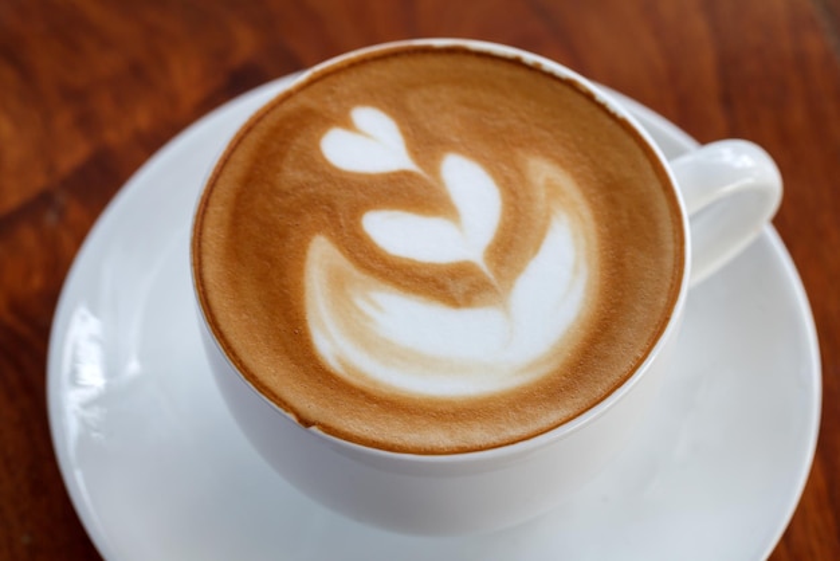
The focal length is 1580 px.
Do you know how wide the cup rim at 568,424 is? Reply in plain English.
I'd put it at 3.7 inches.
Compared to 6 inches, is the coffee crema wider?
No
From this photo, how wide is the coffee cup handle? Reply in plain English.
0.8 inches, roughly.
What distance is the white ceramic at 246,510 from the camera at? Reply in plain English.
Somewhere near 12.6 inches.
I need the length of the white ceramic at 246,510. Reply in plain English.
Estimated 6.3 inches.
Check whether the foam swirl at 423,322 measures more than 4 inches from side to side.
No
What would you say the width of the white coffee cup is? Reply in plain English.
Close to 3.7 inches.
